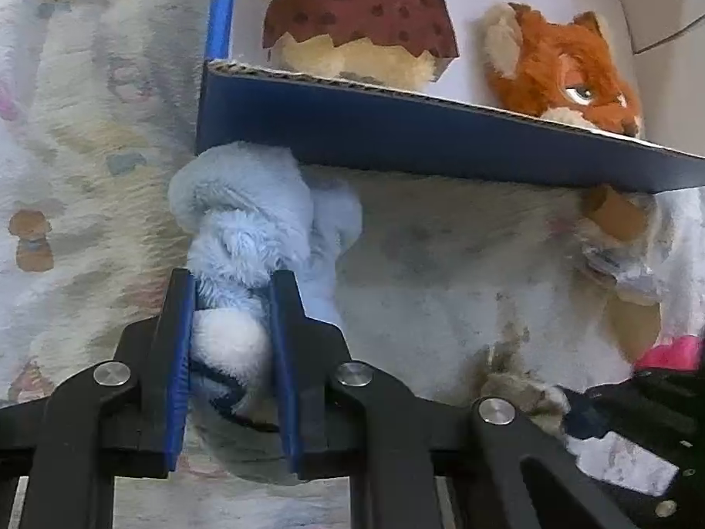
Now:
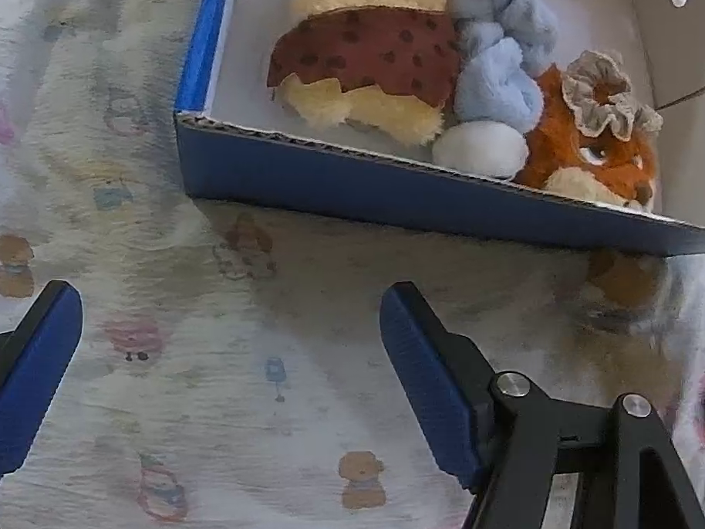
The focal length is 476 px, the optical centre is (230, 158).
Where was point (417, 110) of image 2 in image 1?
[407, 60]
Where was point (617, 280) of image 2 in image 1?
[611, 215]
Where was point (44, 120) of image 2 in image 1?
[48, 95]
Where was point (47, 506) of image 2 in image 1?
hidden
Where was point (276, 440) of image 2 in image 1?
hidden
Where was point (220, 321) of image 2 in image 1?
hidden
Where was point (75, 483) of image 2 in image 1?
hidden
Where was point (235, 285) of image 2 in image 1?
hidden
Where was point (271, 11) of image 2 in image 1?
out of view
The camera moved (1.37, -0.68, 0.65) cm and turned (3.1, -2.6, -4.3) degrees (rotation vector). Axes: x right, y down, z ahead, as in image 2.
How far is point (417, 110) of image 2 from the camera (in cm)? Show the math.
Match in image 1: (407, 60)
Lens distortion: too large to triangulate
Depth: about 19.5 cm
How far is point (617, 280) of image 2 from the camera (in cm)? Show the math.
Match in image 1: (611, 215)
Lens distortion: too large to triangulate
Depth: about 20.1 cm
